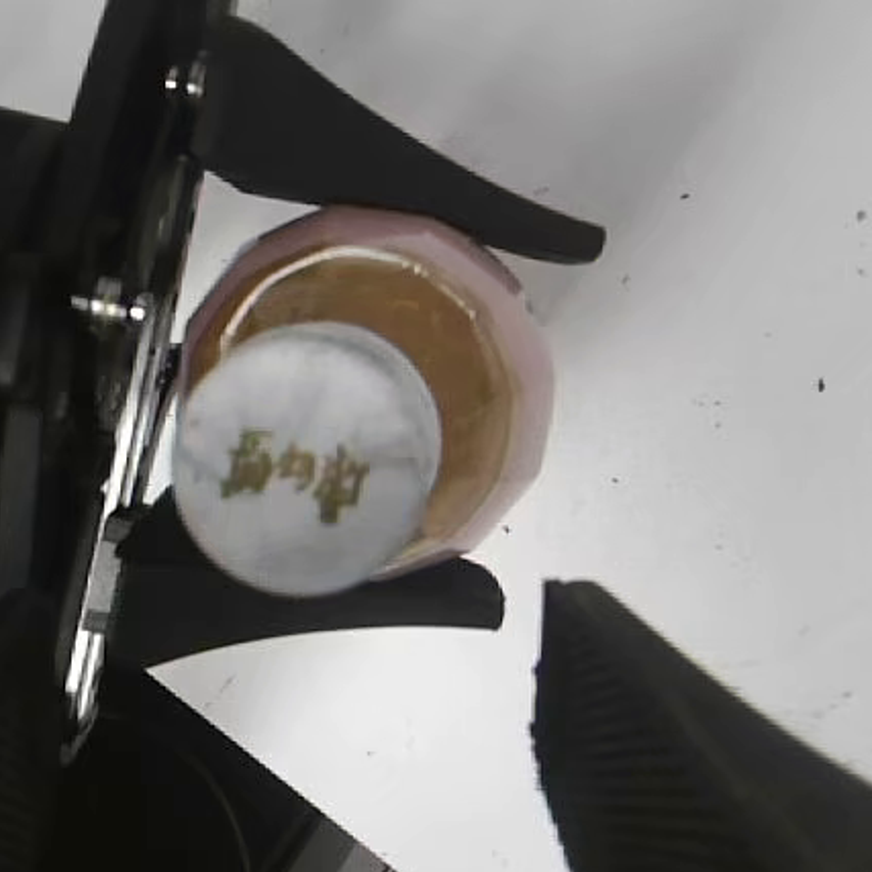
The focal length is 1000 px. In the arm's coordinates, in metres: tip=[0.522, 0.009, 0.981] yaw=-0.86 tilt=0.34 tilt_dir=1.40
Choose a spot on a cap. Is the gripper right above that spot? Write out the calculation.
Cap: pixel (305, 462)
Going straight down, the gripper lands at: (352, 564)
Offset right in the picture ≈ 0.002 m
Offset up in the picture ≈ 0.027 m
Picture right, in the arm's axes = (cos(yaw), sin(yaw)) = (cos(-0.86), sin(-0.86)) = (0.652, -0.758)
Picture up, in the arm's axes = (-sin(yaw), cos(yaw)) = (0.758, 0.652)
Move = offset right * picture right + offset up * picture up = 0.002 * (0.652, -0.758) + 0.027 * (0.758, 0.652) = (0.022, 0.016) m
New position = tip + move = (0.522, 0.009) + (0.022, 0.016) = (0.544, 0.025) m
Length of the move = sqrt(0.022^2 + 0.016^2) = 0.027 m
Lined up (within 0.02 m)? 0.027 >= 0.02, so no
